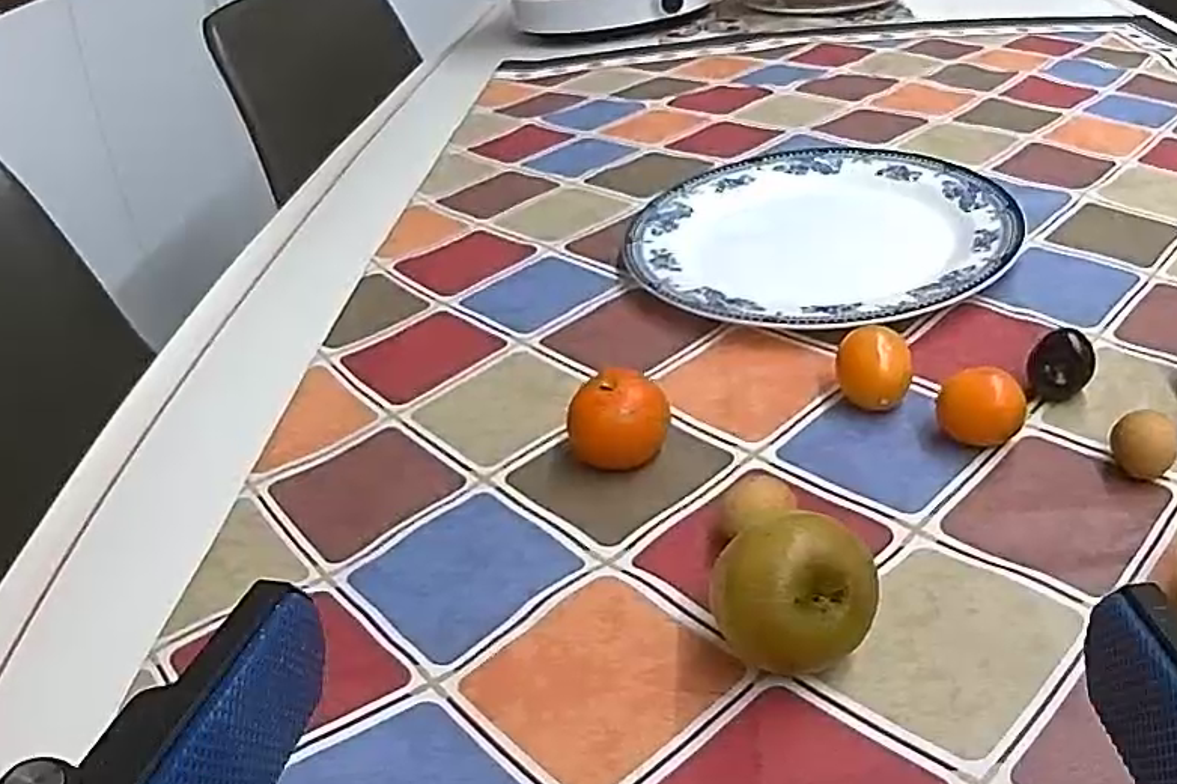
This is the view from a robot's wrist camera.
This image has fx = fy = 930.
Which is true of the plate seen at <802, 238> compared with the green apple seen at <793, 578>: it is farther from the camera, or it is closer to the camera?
farther

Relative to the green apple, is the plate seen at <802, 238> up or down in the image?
up

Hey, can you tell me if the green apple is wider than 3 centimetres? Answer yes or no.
Yes.

